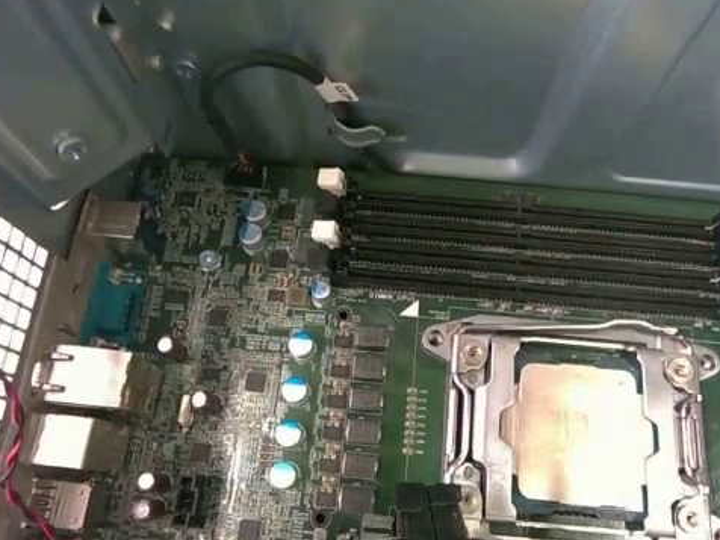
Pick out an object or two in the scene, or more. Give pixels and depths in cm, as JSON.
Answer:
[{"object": "cpu cover", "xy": [693, 433], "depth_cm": 18.6}]

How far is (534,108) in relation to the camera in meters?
0.189

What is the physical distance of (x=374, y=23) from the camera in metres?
0.164

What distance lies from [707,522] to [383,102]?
16.7 centimetres

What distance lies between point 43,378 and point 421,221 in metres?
0.130

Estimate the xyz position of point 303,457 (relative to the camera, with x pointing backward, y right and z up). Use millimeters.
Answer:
(-192, -18, -60)

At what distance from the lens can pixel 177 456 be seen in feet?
0.636

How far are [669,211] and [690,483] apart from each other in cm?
9.7

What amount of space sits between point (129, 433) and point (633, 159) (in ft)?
0.630

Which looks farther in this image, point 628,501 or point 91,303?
point 91,303

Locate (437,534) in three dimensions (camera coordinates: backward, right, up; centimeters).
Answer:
(-12.3, 1.6, -5.5)

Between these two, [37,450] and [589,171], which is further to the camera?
[589,171]

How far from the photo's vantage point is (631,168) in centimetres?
21.1

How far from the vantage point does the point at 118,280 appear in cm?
21.0

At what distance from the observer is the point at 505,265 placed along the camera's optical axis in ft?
0.693

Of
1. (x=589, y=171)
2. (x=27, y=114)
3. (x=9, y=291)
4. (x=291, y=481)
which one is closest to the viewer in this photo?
(x=27, y=114)

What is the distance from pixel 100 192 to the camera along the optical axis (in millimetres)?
199

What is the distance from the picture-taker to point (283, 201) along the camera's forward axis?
0.736ft
